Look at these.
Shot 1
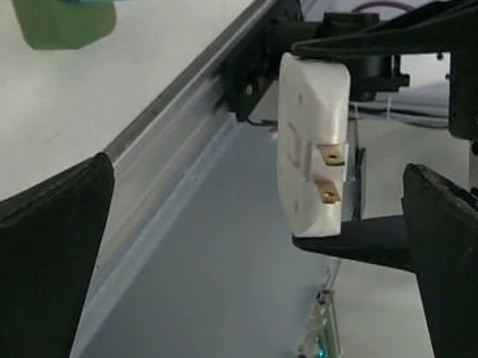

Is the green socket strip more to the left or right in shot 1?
Left.

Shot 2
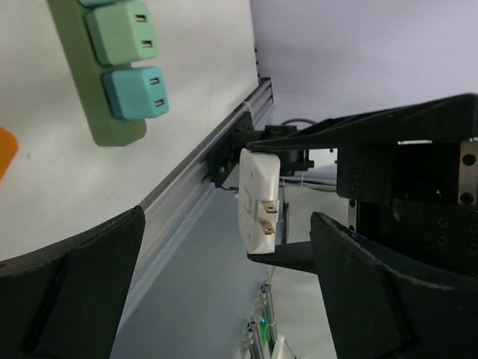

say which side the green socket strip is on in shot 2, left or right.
Left.

